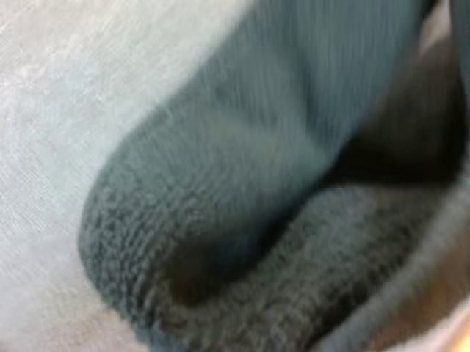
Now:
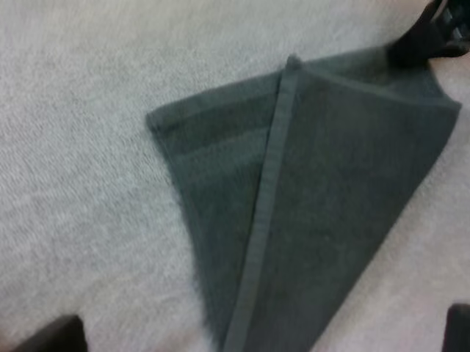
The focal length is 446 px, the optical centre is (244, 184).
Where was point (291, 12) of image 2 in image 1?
out of view
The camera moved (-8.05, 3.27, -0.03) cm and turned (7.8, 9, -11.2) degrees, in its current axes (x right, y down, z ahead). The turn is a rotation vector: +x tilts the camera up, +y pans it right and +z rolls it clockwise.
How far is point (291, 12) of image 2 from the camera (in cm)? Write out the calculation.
Match in image 1: out of view, so can't triangulate
Estimated depth: about 39.7 cm
